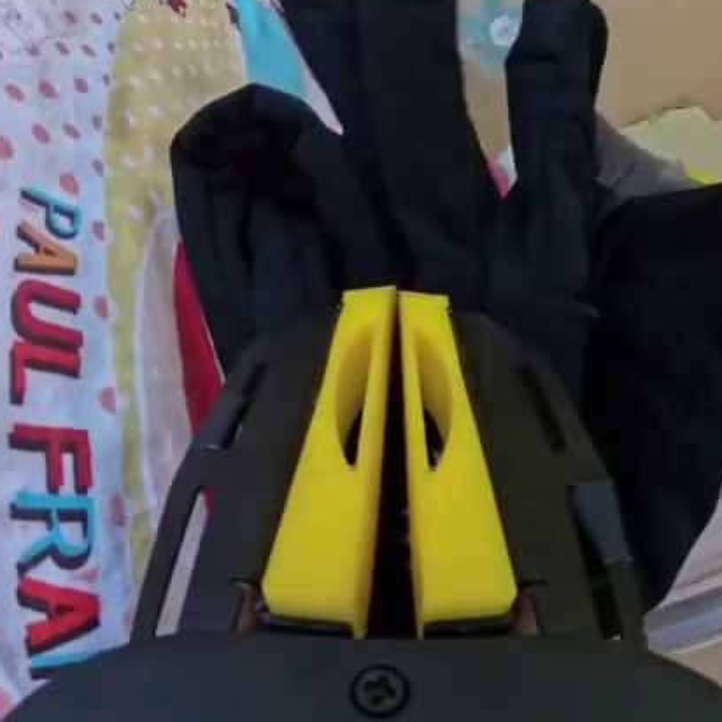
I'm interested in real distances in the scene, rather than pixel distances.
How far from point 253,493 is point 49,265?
0.104 m

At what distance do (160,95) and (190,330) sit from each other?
0.441 feet

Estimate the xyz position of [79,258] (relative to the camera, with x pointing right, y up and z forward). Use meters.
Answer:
(-0.090, 0.030, 0.142)

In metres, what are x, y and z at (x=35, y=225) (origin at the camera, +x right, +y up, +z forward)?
(-0.101, 0.039, 0.130)

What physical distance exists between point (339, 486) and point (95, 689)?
0.047 metres

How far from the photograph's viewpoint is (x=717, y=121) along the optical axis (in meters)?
2.021

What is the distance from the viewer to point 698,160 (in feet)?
6.062

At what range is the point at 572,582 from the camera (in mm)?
64

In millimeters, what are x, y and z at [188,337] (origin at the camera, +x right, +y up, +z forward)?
(-62, 8, 173)

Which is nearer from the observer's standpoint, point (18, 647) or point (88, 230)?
point (18, 647)

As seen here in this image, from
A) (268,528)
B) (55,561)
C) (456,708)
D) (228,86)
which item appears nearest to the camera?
(456,708)

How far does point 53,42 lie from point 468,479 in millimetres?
226

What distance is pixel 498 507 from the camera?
74mm

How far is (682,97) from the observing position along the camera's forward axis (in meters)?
1.869

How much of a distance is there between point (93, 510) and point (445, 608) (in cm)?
9.6

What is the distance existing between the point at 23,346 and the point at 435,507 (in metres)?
0.111

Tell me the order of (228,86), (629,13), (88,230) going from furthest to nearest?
(629,13) → (228,86) → (88,230)

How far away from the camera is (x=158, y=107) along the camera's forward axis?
0.695ft

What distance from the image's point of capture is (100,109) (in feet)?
0.577

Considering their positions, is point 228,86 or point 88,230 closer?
point 88,230

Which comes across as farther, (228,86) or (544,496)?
(228,86)

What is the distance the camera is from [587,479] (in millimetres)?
76

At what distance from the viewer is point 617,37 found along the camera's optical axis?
1.532 meters
